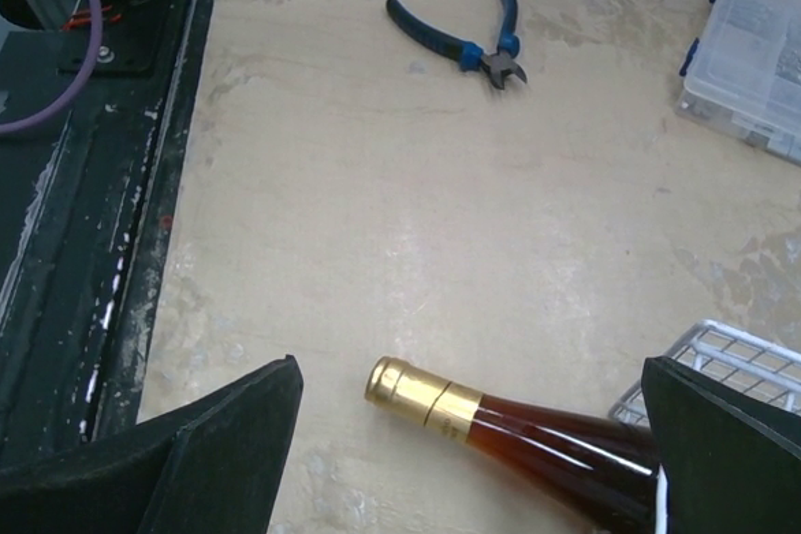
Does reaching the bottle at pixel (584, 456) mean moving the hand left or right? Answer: I'd say right.
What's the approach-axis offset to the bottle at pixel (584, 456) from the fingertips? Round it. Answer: It's 6 centimetres.
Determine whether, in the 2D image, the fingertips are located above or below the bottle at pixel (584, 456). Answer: The fingertips appear above the bottle at pixel (584, 456) in the 2D image.
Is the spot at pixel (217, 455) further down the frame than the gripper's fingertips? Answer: Yes.
